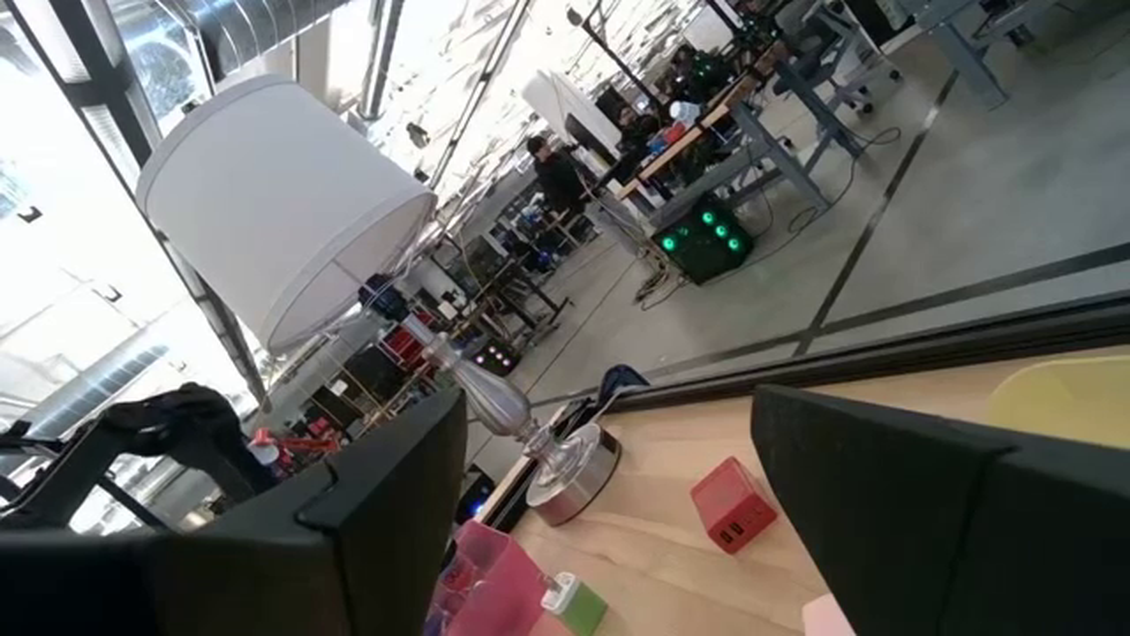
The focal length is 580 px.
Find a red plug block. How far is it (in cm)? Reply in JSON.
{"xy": [735, 513], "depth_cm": 39.3}
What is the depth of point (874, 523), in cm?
7.3
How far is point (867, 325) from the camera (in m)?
2.043
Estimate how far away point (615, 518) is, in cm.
56.9
